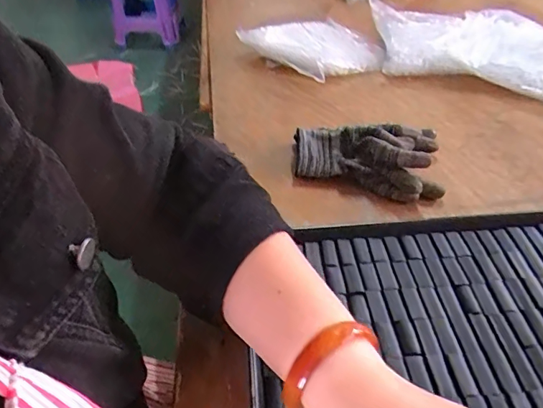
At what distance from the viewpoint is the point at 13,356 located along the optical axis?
0.643ft

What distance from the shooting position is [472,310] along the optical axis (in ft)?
1.190

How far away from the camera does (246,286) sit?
0.272 metres

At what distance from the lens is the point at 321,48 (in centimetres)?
76.2

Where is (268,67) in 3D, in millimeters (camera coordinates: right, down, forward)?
(-4, -233, 760)

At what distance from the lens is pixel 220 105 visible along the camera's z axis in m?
0.649

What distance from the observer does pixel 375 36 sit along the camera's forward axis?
825 mm

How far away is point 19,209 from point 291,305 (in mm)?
142

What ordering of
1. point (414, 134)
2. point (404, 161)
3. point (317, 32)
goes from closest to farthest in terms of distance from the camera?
point (404, 161) → point (414, 134) → point (317, 32)

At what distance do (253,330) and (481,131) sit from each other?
520mm

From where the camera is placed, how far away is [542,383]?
0.315m

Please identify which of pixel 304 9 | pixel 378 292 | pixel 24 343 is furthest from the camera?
pixel 304 9

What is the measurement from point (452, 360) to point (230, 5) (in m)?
0.957

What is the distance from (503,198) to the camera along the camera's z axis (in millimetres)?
511

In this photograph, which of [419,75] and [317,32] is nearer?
[419,75]

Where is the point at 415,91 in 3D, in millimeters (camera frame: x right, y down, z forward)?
(227, -177, 703)

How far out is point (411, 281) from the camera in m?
0.384

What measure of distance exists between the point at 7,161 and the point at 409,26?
78.3 cm

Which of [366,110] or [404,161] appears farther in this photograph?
[366,110]

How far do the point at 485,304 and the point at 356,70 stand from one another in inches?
19.84

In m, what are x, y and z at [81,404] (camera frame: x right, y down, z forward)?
(-0.095, 0.100, 0.223)

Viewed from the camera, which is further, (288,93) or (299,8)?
(299,8)

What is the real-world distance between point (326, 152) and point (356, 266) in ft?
0.575
